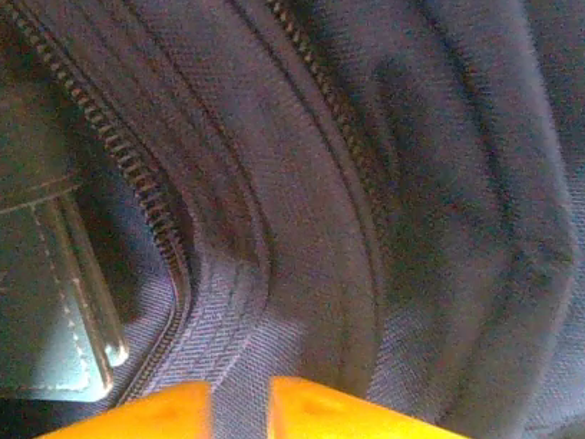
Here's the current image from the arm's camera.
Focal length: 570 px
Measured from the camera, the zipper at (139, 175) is 11 cm away.
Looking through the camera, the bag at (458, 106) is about 12 cm away.
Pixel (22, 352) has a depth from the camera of 12 cm.
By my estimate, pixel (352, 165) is 12 cm from the camera.
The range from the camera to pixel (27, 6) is 10 cm.
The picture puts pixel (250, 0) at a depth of 11 cm.
